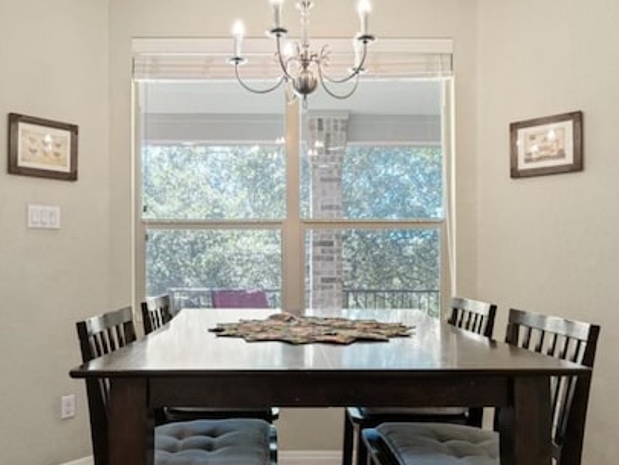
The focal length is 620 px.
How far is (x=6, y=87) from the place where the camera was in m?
2.87

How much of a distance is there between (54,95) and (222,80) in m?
0.88

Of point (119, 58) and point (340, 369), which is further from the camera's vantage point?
point (119, 58)

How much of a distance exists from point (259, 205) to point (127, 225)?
2.40 ft

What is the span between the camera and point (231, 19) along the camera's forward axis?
343 cm

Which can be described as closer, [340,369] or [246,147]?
[340,369]

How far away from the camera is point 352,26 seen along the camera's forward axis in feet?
11.3

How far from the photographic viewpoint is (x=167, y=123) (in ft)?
11.3

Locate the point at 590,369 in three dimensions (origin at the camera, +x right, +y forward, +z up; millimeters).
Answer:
(667, 1500, -326)

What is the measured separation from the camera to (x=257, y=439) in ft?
6.00

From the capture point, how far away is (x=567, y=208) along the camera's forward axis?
3.09 metres

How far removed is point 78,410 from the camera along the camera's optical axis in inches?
123

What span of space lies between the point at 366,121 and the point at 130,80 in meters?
1.31

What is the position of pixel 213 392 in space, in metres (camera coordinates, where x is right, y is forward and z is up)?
(-0.23, 1.42, -0.37)

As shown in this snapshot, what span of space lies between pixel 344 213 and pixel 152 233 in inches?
42.6

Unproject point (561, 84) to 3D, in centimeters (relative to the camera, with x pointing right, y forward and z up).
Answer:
(123, 315, 72)

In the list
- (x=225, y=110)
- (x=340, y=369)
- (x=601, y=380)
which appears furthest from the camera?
(x=225, y=110)

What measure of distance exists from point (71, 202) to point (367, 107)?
1.68 m

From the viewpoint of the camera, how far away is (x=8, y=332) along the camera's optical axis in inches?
112

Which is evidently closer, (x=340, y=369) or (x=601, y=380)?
(x=340, y=369)

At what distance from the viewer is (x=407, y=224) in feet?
11.5

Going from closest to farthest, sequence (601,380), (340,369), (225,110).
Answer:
(340,369) < (601,380) < (225,110)

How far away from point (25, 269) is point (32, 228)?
0.20 metres
